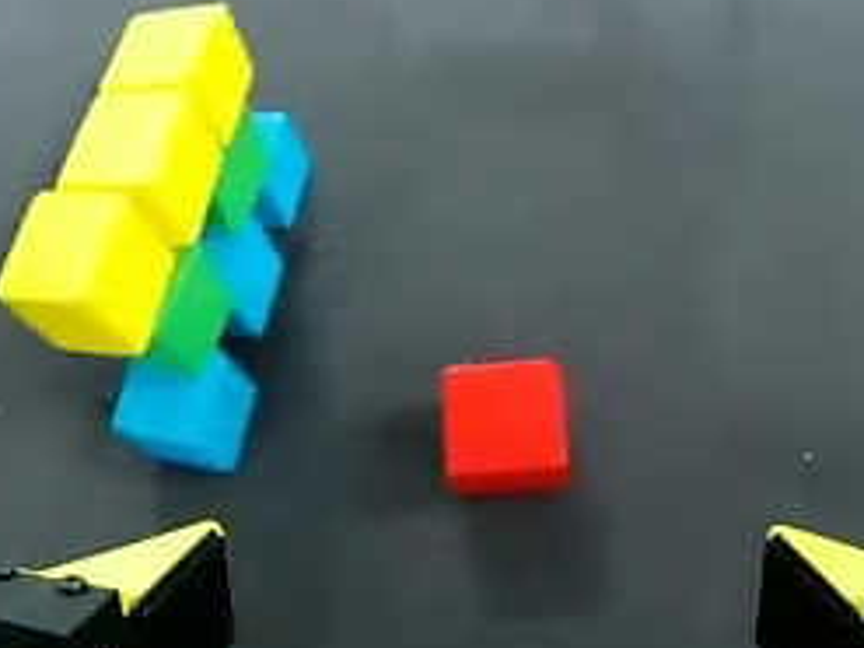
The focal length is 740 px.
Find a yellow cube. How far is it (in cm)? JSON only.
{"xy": [89, 260], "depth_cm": 14.9}
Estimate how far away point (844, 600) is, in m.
0.075
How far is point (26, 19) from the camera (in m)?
0.348
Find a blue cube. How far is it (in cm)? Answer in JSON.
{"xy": [243, 253], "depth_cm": 22.2}
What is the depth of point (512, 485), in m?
0.196
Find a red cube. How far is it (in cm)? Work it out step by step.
Position in the image: (501, 411)
Opposite edges: (501, 361), (510, 490)
Span in the image = √((510 − 501)² + (490 − 361)²) = 129 px
True span ≈ 3.5 cm
Distance from the camera = focal length × true span ÷ span in the image = 740 × 3.5 ÷ 129 = 20.1 cm
